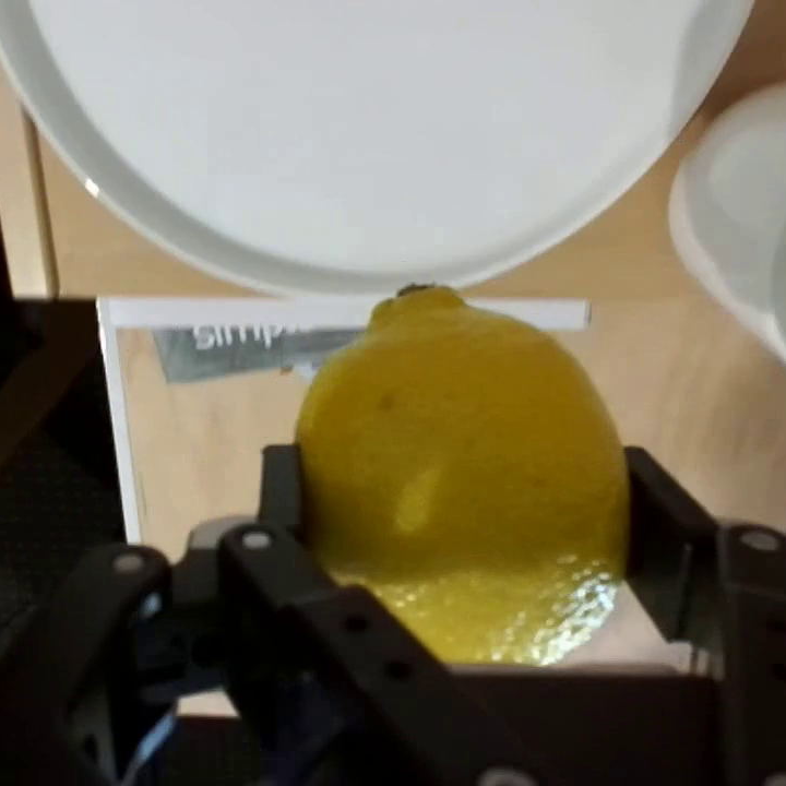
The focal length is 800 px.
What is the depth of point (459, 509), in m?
0.14
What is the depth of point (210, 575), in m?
0.12
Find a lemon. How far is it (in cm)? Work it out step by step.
Position in the image: (454, 437)
Edge pixels: (323, 366), (617, 590)
Apparent size = √((617 - 323)² + (590 - 366)²) = 370 px
Actual size ≈ 6.8 cm
Depth = focal length · actual size / apparent size = 800 · 6.8 / 370 = 14.7 cm
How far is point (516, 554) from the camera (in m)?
0.14
